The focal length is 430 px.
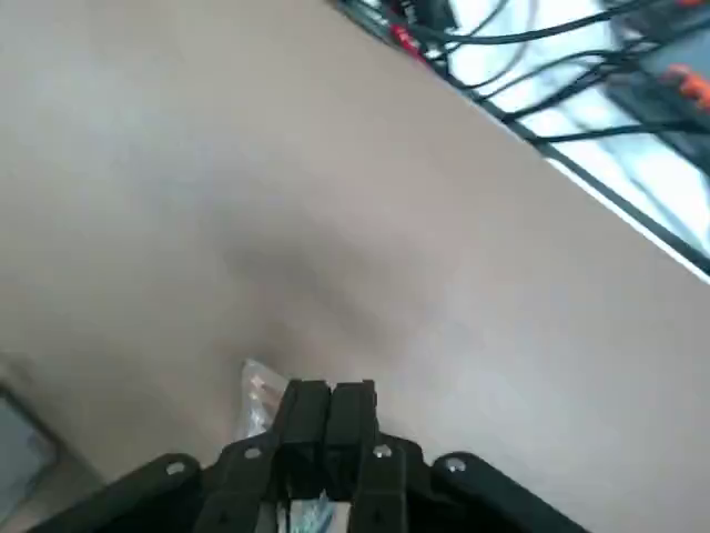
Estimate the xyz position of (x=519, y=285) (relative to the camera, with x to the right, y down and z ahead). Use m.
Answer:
(0.115, 0.011, 0.306)

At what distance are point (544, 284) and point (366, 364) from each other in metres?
0.14

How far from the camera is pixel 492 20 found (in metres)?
0.32

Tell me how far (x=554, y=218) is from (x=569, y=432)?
152mm

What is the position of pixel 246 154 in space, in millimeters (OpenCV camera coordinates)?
(-83, -86, 317)

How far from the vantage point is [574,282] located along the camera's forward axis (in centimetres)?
30.5

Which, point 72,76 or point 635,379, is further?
point 72,76

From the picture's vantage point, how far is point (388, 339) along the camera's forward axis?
0.31m

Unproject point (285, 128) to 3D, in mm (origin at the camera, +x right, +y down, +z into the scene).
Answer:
(-54, -106, 317)

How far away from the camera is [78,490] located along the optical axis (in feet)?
1.01

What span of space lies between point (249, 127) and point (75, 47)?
0.15 meters

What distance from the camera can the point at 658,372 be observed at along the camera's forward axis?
0.984 ft

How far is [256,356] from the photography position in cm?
30.9

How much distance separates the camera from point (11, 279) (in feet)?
1.04

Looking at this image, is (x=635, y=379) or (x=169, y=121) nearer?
(x=635, y=379)

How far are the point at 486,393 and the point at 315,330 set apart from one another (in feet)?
0.42

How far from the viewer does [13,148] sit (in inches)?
12.69

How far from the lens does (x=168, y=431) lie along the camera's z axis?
307mm

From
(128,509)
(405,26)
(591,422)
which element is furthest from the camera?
(405,26)

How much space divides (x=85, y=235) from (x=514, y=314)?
0.32 metres

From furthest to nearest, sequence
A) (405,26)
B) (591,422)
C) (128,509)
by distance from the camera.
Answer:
(405,26) > (591,422) > (128,509)

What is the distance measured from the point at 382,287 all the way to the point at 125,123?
22.8 centimetres
